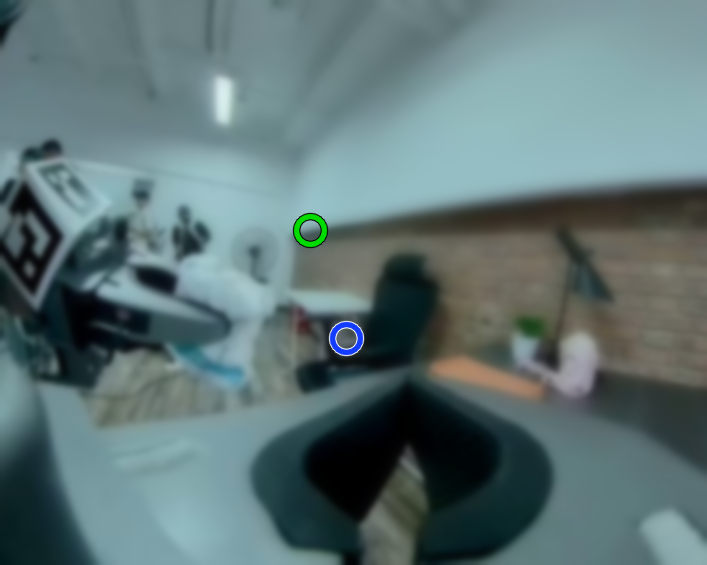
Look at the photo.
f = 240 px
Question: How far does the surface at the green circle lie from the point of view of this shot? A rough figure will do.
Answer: 3.4 metres.

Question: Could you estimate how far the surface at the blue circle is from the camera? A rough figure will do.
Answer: 1.8 metres.

